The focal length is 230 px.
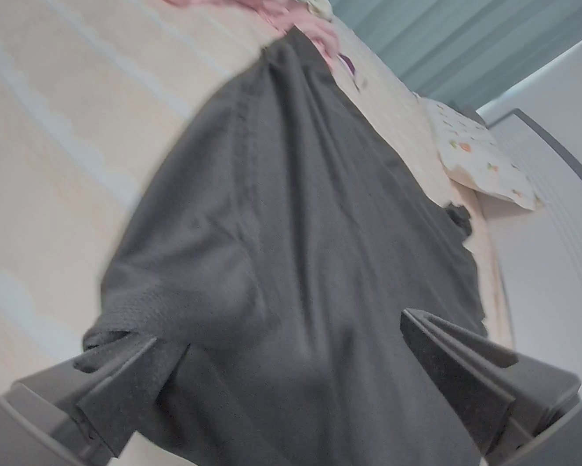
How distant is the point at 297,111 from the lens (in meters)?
0.206

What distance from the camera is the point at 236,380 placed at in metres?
0.104

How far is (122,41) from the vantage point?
0.401ft

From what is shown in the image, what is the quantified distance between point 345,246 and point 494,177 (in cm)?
72.3

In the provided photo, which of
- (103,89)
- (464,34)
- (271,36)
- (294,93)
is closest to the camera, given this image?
(103,89)

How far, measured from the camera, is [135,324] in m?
0.072

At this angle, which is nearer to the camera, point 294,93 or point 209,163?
point 209,163

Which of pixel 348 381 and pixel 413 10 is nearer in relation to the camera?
pixel 348 381

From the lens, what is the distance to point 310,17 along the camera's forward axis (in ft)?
0.895

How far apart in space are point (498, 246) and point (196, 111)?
89.4 cm

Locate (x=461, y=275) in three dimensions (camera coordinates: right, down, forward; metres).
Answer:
(0.281, 0.078, 0.322)

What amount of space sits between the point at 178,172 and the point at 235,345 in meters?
0.100

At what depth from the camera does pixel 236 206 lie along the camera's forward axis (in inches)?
5.51

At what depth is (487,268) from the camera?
54.0cm

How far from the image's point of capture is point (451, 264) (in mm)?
310

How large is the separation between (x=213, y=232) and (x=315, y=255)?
0.240 ft

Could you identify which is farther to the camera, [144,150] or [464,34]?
[464,34]

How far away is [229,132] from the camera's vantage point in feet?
0.507

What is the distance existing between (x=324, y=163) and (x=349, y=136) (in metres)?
0.086

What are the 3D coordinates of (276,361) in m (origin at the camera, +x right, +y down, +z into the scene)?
(-0.008, 0.072, 0.120)

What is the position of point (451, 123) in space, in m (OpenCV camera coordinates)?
(0.666, -0.435, 0.745)

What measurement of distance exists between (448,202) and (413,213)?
0.278m

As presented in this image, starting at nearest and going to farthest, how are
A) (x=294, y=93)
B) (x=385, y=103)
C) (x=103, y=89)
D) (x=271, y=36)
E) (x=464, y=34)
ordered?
(x=103, y=89)
(x=294, y=93)
(x=271, y=36)
(x=385, y=103)
(x=464, y=34)
